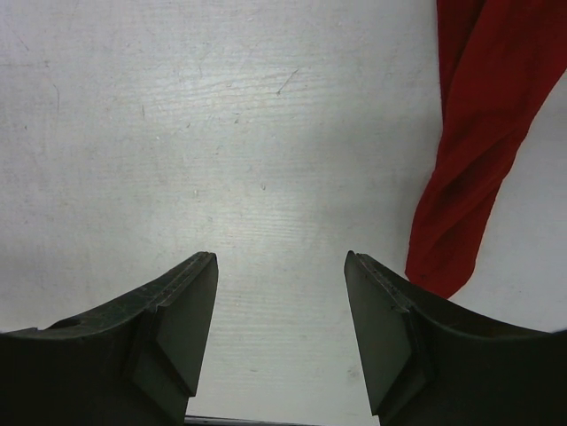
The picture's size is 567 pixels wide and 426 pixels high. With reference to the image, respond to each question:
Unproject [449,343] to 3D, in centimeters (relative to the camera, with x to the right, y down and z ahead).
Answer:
(3.0, 2.3, 6.1)

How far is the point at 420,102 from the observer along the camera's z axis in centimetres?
23.8

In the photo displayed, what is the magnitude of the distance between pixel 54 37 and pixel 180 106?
0.104 metres

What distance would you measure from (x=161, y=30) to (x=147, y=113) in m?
0.058

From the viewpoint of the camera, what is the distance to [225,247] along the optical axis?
0.918 ft

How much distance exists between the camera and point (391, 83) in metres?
0.237

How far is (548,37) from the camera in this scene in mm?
192

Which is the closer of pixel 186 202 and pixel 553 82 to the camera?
pixel 553 82

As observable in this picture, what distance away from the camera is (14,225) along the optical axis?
0.294 meters

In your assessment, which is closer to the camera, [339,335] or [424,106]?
[424,106]

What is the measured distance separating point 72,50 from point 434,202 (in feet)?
0.922

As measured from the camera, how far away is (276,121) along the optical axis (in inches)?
9.86

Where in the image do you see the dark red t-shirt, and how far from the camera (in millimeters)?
(469,133), 214 millimeters

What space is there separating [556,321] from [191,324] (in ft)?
0.953

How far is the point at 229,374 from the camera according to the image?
31.1 centimetres

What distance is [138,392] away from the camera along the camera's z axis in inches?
2.90

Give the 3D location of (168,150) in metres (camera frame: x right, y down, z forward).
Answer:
(-0.086, -0.046, 0.264)

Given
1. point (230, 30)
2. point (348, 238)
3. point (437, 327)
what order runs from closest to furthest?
point (437, 327) < point (230, 30) < point (348, 238)
